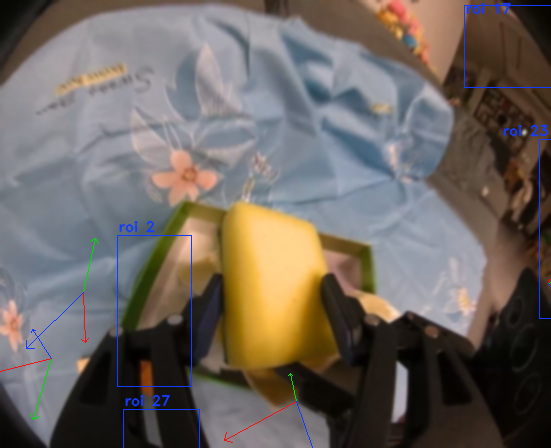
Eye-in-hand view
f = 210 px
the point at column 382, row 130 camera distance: 0.392 m
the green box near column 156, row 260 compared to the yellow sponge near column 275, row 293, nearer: The yellow sponge
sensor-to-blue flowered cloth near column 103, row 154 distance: 0.178 m
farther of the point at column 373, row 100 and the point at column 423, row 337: The point at column 373, row 100
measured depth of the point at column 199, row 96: 0.206 m
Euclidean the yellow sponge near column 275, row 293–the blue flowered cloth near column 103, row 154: 0.250 m
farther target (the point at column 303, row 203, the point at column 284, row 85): The point at column 303, row 203
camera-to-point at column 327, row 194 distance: 0.434 m
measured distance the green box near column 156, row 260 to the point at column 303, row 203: 0.306 m
